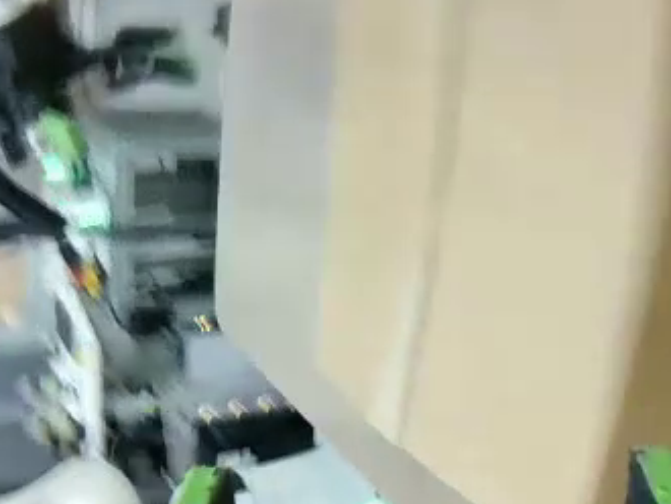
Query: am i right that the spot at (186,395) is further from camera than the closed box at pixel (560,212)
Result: Yes
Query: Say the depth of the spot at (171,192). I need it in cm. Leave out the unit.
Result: 233.1
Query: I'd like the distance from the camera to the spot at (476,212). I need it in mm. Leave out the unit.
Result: 343
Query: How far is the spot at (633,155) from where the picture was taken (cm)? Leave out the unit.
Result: 26.2
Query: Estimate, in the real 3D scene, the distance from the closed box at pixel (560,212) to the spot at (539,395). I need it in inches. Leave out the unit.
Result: 3.2
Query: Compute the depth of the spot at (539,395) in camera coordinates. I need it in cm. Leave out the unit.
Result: 30.8
